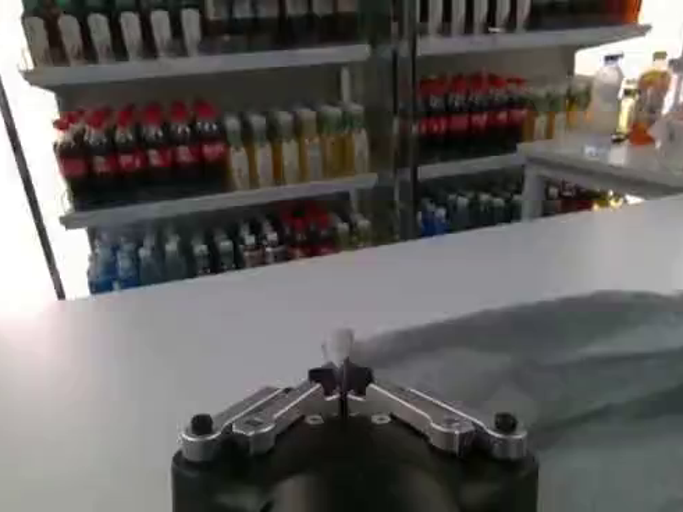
depth reading for pixel (379,315) (centimeters):
46
estimated 3D distance, pixel (118,96) to pixel (494,85) (centimeters):
119
dist pixel (379,315) to pixel (420,28) (centimeters):
118
